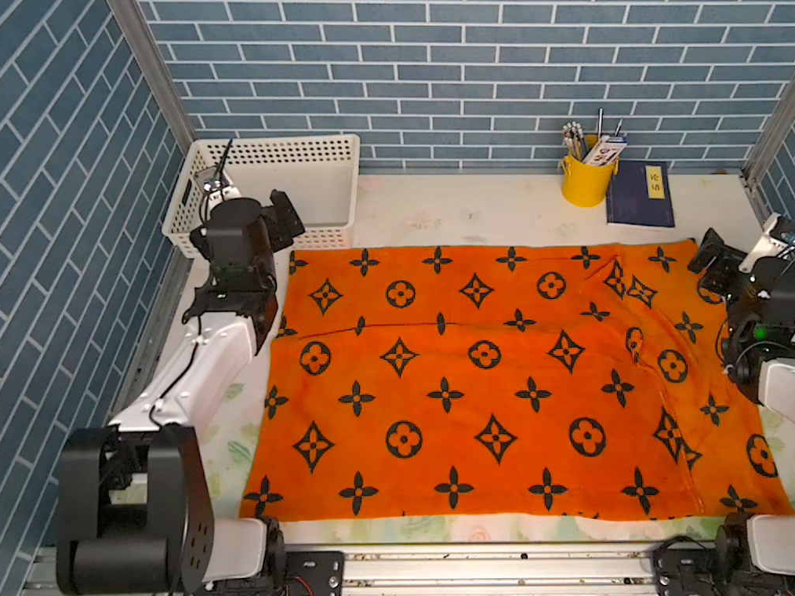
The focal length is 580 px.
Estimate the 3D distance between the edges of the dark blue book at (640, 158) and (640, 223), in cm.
16.8
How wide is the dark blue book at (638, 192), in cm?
14.2
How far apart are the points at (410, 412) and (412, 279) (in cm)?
24.9
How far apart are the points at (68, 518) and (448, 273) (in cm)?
71.0
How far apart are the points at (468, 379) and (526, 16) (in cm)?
61.7
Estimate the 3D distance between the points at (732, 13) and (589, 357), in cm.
63.4
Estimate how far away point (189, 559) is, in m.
0.434
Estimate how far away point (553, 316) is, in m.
0.995
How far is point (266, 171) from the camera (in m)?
1.219
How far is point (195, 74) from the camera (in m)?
1.080
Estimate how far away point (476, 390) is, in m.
0.920
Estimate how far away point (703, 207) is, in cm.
119.4
